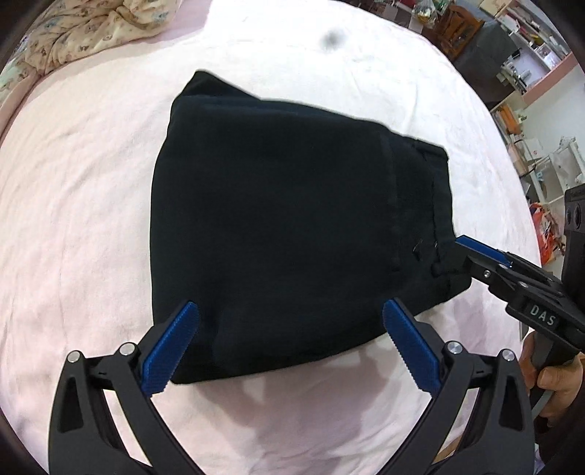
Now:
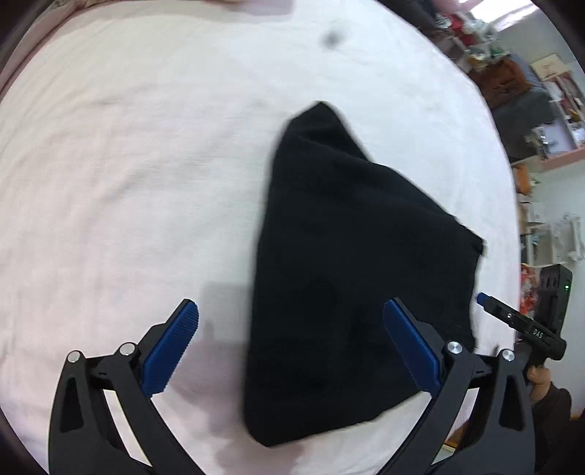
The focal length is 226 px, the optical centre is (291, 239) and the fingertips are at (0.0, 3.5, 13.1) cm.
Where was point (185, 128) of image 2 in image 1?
[118, 130]
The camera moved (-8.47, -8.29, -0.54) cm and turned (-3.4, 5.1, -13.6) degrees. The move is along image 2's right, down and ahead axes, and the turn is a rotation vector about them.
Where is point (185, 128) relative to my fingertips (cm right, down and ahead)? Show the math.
Same point in image 1: (118, 130)
Lens distortion: too large to triangulate
Depth by eye ~ 15.3 cm
Right of the camera ~ -8.6 cm
Down from the camera ~ -9.0 cm
Offset = (right, down, depth) - fingertips = (-8.6, -9.0, 15.3) - (0.0, 3.5, 13.1) = (-8.6, -12.5, 2.2) cm
Between the fingers? no
